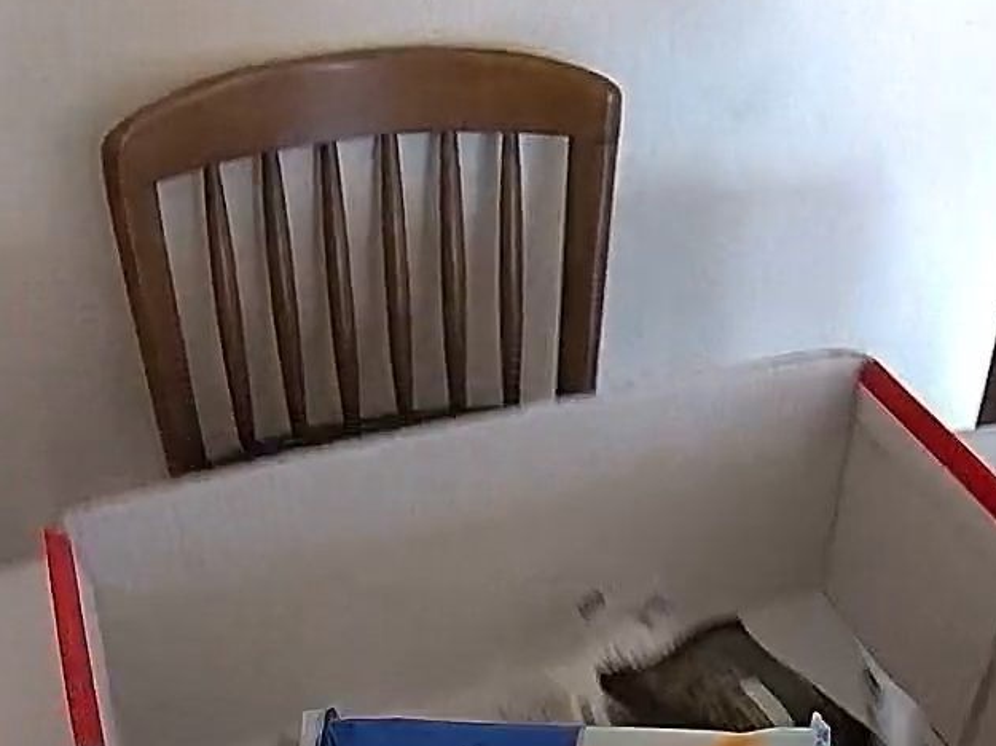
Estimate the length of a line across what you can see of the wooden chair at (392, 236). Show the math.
True size ≈ 44.0 cm
Edges: (124, 290), (613, 192)
Size in the image = √((613 − 124)² + (290 − 192)²) = 499 px
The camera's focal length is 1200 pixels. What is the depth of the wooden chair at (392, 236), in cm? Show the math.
Distance from the camera = focal length × true size / size in the image = 1200 × 44.0 / 499 = 105.8 cm
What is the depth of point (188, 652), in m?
0.368
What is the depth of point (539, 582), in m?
0.408
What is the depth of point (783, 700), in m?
0.332
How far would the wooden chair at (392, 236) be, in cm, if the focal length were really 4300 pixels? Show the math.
Distance from the camera = focal length × true size / size in the image = 4300 × 44.0 / 499 = 379.2 cm
